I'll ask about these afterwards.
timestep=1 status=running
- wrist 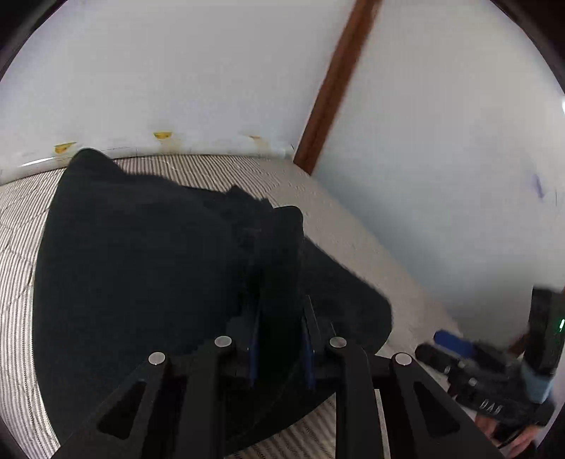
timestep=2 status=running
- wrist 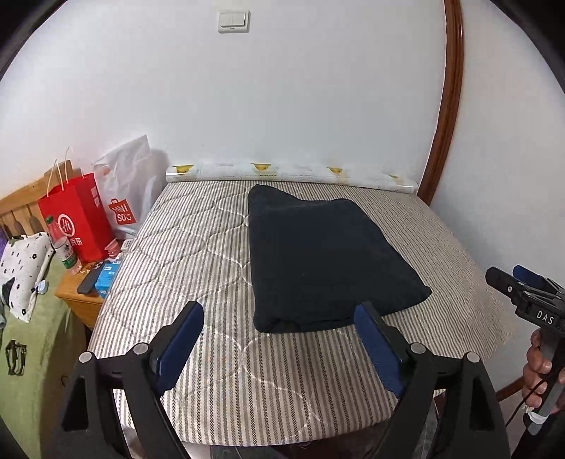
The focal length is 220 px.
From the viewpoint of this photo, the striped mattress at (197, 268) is 34.9 centimetres away.
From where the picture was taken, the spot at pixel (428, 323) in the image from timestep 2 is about 28.0 centimetres away.
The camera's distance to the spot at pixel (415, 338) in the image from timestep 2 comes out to 26.0 centimetres.
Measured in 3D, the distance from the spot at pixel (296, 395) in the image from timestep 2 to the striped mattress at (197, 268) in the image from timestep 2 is 25.2 centimetres.
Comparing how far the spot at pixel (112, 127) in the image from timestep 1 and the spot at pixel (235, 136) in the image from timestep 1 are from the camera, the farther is the spot at pixel (235, 136) in the image from timestep 1.
